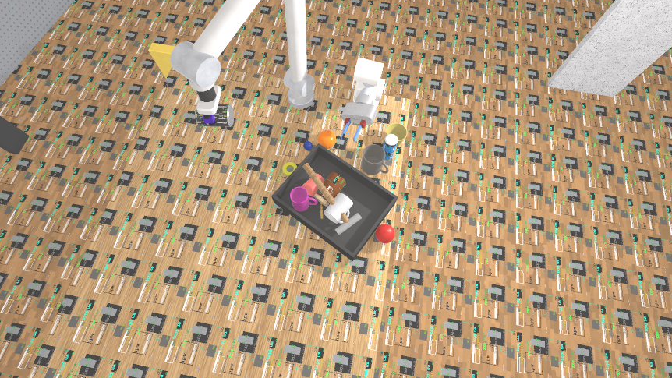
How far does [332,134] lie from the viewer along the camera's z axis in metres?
1.542

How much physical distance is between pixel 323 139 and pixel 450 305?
1365mm

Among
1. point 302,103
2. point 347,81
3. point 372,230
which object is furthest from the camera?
point 347,81

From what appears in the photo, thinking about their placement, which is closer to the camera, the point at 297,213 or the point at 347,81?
the point at 297,213

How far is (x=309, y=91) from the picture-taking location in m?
1.604

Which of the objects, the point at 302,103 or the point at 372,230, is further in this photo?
the point at 302,103

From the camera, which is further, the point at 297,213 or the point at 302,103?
the point at 302,103

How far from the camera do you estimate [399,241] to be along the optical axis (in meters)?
2.357

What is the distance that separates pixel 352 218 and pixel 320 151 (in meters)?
0.339

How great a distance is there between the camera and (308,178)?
153.3 centimetres

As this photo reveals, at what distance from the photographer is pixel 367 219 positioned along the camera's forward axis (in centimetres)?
146.6

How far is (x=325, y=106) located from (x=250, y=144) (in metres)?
0.386

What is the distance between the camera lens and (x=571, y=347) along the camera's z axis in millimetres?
2125

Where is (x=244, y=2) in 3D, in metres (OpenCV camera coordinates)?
(-0.257, -0.523, 1.013)

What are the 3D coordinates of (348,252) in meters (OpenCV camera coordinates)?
(0.045, 0.233, 1.341)

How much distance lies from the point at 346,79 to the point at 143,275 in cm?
206.8

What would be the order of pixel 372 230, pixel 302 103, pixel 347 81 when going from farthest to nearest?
pixel 347 81, pixel 302 103, pixel 372 230

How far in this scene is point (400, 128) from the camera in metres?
1.574

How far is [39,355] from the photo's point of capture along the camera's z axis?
1.267 m

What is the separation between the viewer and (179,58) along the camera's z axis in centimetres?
100.0

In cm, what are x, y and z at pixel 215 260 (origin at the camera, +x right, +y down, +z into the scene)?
(-46.4, 27.6, 139.9)

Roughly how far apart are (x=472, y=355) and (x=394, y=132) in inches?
55.69

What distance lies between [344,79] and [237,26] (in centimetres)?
189.4
